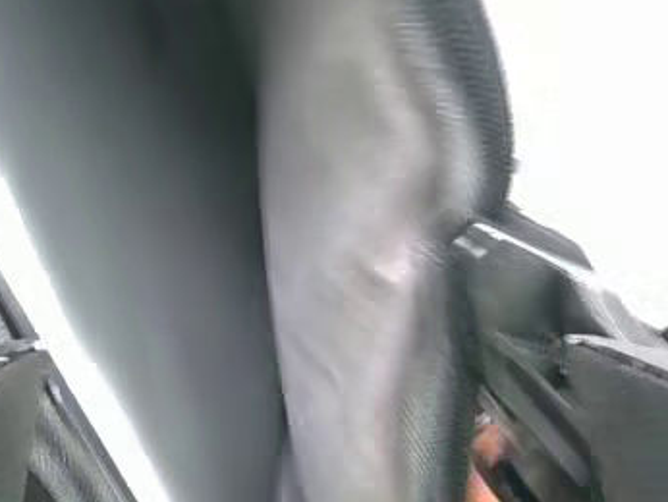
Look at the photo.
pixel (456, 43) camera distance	10.9 centimeters.
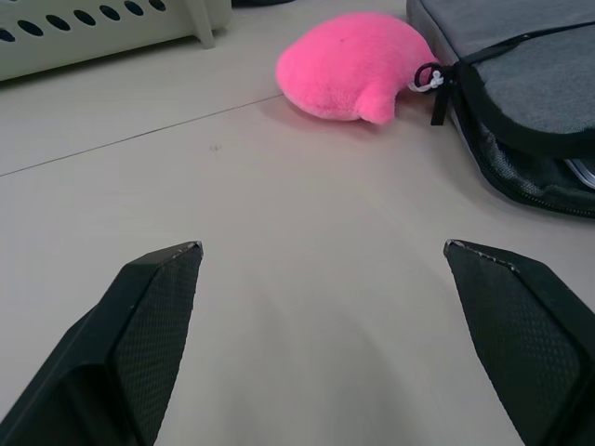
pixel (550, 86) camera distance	19.1 centimeters.
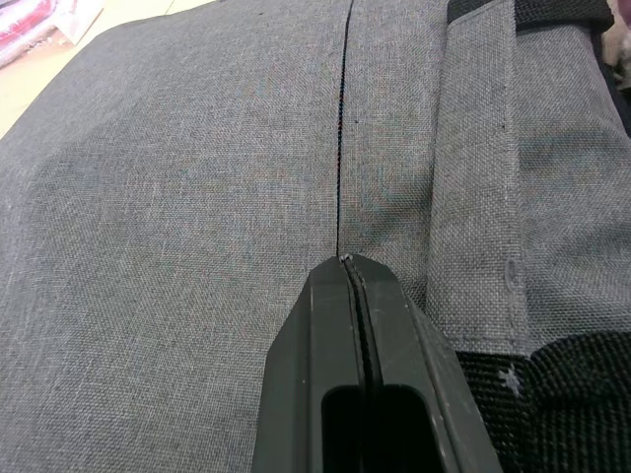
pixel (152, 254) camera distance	10.9 centimeters.
